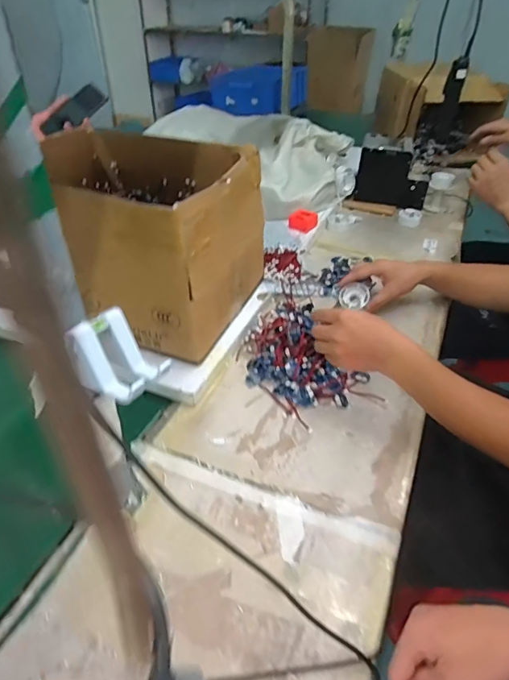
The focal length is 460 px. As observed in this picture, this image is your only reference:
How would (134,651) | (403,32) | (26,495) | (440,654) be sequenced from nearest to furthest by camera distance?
(440,654)
(134,651)
(26,495)
(403,32)

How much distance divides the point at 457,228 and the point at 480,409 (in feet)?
2.193

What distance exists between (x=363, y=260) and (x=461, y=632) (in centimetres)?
76.1

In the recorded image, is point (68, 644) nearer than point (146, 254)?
Yes

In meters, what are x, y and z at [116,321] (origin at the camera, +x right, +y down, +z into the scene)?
(-0.124, -0.017, 0.410)

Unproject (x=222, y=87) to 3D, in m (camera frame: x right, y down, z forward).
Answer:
(-0.126, -1.002, 1.808)

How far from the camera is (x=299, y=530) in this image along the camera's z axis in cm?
52.8

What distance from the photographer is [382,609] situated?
18.24 inches

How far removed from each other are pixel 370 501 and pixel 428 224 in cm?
79.2

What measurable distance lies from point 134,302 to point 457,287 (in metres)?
0.574

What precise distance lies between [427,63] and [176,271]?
1.055 m

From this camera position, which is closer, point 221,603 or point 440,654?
point 440,654

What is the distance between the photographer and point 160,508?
1.798ft

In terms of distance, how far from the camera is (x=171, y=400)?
2.250 feet

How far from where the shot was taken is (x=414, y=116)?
1.299 m

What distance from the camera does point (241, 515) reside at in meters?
0.542

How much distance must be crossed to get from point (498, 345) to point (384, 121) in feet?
2.738

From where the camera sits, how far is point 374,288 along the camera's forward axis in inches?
35.77

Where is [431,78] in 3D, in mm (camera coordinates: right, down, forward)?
(471, -696, 1216)

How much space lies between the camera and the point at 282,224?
1049 mm

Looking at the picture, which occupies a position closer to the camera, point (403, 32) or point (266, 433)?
point (266, 433)

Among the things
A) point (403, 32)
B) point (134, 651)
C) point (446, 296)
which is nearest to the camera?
point (134, 651)

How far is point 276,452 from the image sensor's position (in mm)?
610
